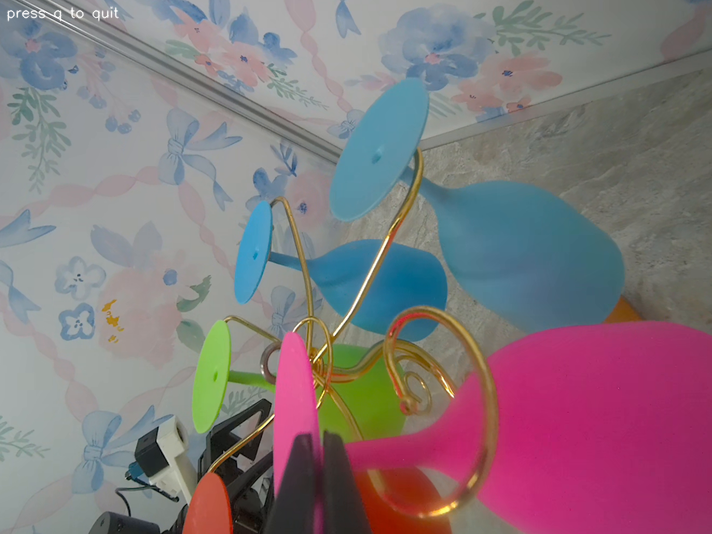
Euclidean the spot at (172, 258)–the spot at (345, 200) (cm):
60.8
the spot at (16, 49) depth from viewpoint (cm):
52.7
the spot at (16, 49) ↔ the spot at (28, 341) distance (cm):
45.6
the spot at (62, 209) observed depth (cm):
57.1
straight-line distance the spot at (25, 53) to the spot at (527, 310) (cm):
80.8
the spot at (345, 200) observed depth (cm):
19.2
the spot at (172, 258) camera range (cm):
68.3
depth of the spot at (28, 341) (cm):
55.3
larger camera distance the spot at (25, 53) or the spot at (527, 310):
spot at (25, 53)
